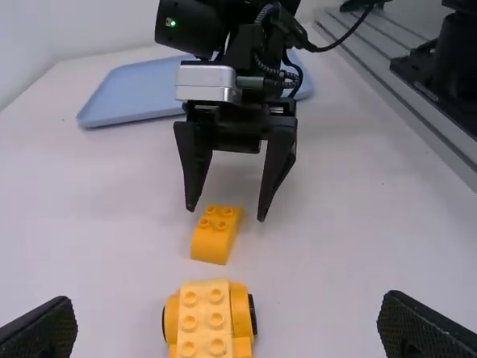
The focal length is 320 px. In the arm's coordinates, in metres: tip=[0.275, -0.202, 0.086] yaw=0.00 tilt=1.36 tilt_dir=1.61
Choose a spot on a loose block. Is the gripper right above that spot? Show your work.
Loose block: pixel (216, 234)
Going straight down, the gripper lands: below the picture
Offset right in the picture ≈ -0.026 m
Offset up in the picture ≈ 0.134 m
Picture right, in the arm's axes = (cos(yaw), sin(yaw)) = (cos(0.00), sin(0.00)) = (1.000, 0.000)
Picture up, in the arm's axes = (-sin(yaw), cos(yaw)) = (0.000, 1.000)
Move = offset right * picture right + offset up * picture up = -0.026 * (1.000, 0.000) + 0.134 * (0.000, 1.000) = (-0.026, 0.134) m
Goal = tip + move = (0.275, -0.202) + (-0.026, 0.134) = (0.249, -0.068) m
Length of the move = sqrt((-0.026)^2 + 0.134^2) = 0.136 m
Lined up (within 0.02 m)? 0.136 >= 0.02, so no
